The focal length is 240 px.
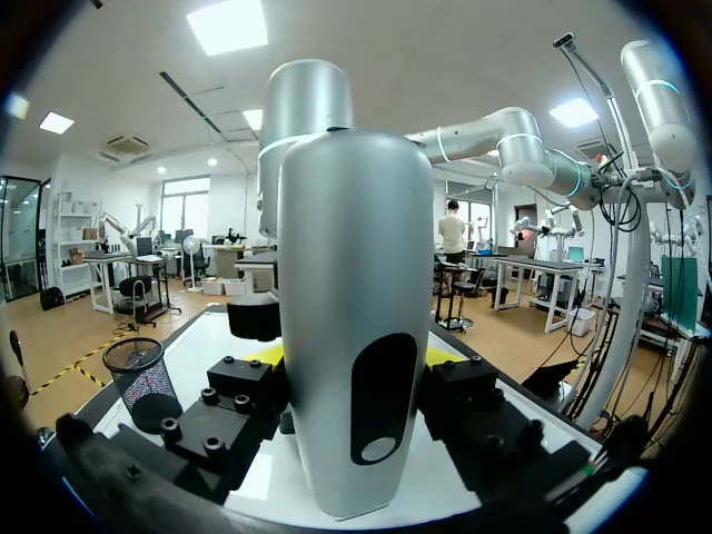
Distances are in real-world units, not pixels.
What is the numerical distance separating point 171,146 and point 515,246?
7755mm

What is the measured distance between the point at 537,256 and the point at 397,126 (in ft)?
15.05

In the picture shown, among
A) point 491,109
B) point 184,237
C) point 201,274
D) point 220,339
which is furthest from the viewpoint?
point 184,237

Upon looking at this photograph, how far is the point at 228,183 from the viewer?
188.19 inches

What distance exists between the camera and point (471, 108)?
7.406 ft

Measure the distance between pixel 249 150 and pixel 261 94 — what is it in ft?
6.03

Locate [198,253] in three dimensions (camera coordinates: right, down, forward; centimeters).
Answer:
(-294.1, -12.6, 371.3)

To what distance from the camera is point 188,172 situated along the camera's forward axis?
4.33 metres

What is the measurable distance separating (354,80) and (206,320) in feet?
8.39

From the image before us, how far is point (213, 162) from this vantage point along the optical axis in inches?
157.43

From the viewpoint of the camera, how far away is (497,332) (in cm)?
218.0

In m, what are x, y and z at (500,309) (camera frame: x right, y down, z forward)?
(2.132, 0.738, 2.941)

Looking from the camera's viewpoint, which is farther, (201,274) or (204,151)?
(201,274)

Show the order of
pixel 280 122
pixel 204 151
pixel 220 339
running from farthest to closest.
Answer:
pixel 204 151 → pixel 220 339 → pixel 280 122

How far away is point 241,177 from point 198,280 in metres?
2.56

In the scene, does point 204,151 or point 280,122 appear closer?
point 280,122

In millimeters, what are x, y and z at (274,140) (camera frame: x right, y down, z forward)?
(-71, -105, 179)

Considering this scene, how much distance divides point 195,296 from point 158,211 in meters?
3.55

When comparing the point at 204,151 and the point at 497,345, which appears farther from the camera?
the point at 204,151

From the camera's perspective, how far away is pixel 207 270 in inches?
168.52

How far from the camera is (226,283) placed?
3.36 metres

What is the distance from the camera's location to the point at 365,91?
219.5cm

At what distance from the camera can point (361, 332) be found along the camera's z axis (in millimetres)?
70
